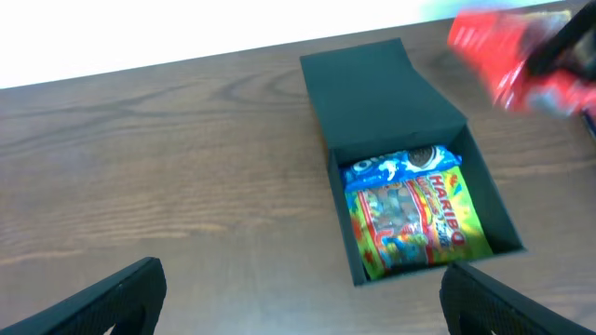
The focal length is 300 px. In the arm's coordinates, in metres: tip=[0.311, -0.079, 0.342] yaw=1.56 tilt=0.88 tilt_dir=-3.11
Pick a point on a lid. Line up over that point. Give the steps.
Lid: pixel (375, 101)
Spot straight below the gripper: (309, 296)
Gap right in the image ≈ 0.110 m
Gap up in the image ≈ 0.295 m
Image right, in the arm's axes = (cos(yaw), sin(yaw)) = (cos(1.56), sin(1.56)) = (0.011, 1.000)
Image up, in the arm's axes = (-sin(yaw), cos(yaw)) = (-1.000, 0.011)
Move = gap right × image right + gap up × image up = 0.110 × (0.011, 1.000) + 0.295 × (-1.000, 0.011) = (-0.294, 0.113) m
Target = tip + move = (0.311, -0.079) + (-0.294, 0.113) = (0.017, 0.034) m
Distance to move = √((-0.294)² + 0.113²) = 0.315 m
Lined up already (within 0.02 m)? 0.315 ≥ 0.02, so no
